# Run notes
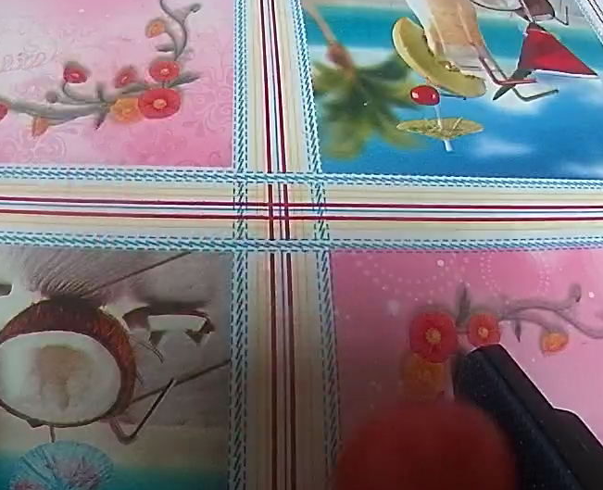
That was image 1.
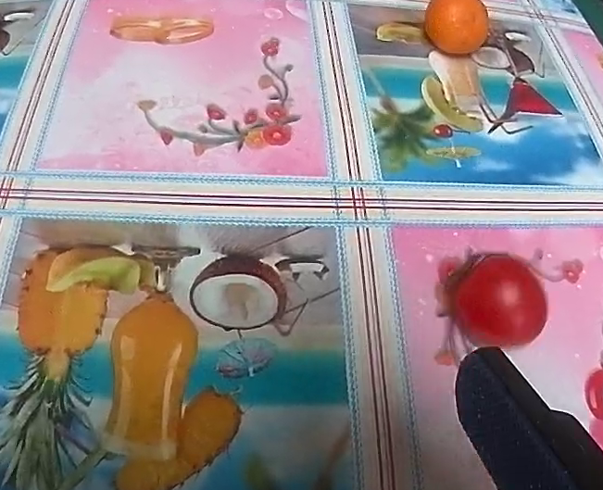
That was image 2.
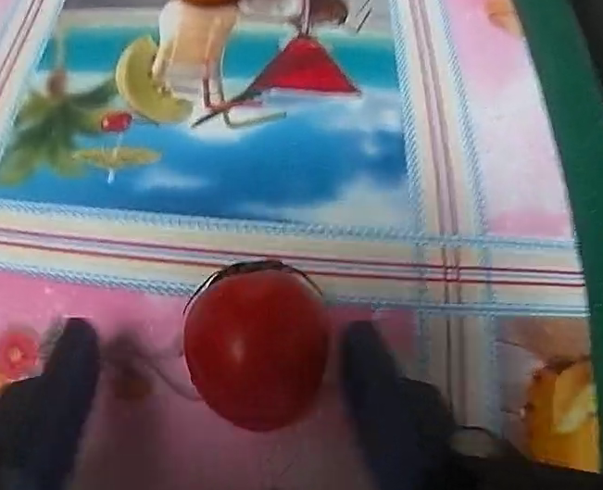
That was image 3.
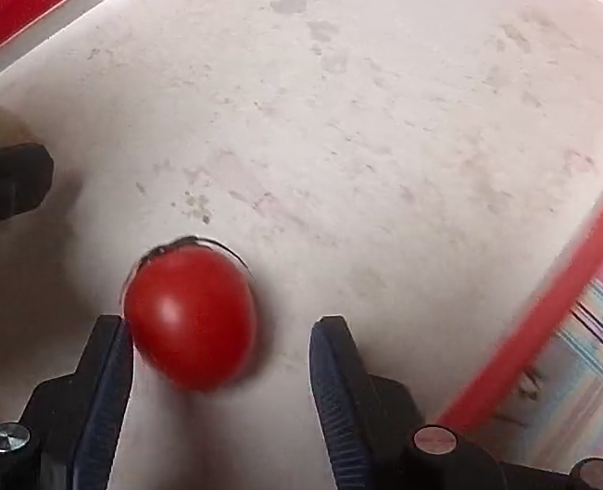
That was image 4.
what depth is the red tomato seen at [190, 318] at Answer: Roughly 4.9 in.
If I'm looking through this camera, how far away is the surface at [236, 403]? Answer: Roughly 5.6 in.
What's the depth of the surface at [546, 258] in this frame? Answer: Roughly 6.3 in.
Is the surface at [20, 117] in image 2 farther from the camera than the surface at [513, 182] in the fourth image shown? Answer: Yep.
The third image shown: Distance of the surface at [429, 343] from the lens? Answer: Roughly 5.5 in.
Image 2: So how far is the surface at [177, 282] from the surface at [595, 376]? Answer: Roughly 6.4 in.
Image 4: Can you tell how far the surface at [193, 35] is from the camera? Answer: Roughly 7.6 in.
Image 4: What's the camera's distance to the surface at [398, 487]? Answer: Roughly 3.0 in.
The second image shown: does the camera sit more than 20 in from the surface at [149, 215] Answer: Nope.
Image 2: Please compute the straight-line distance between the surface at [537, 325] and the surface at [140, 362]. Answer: Roughly 5.6 in.
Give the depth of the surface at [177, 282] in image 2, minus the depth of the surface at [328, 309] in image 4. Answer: 1.8 in.
